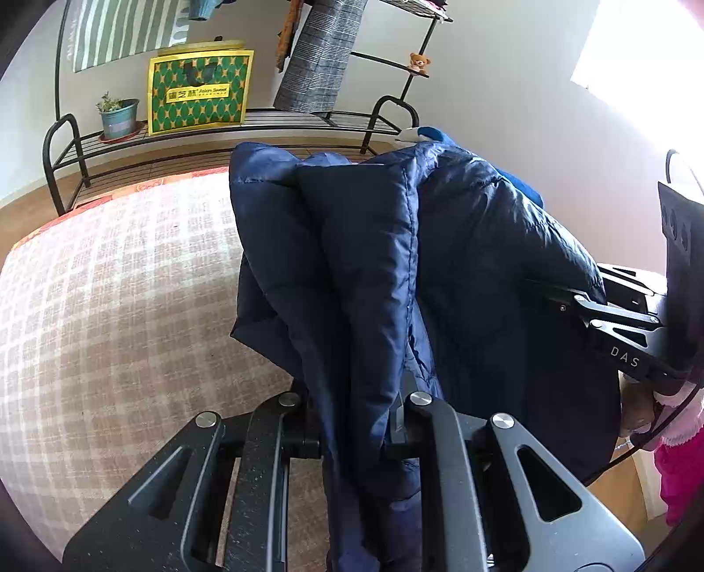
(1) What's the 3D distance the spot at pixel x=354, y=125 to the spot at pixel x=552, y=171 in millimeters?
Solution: 925 millimeters
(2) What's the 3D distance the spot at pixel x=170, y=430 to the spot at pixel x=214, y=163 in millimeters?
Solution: 1040 millimeters
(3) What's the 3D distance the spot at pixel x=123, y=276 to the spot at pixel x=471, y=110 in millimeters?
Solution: 1500 millimeters
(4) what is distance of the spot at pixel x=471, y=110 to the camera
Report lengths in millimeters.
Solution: 1097 millimeters
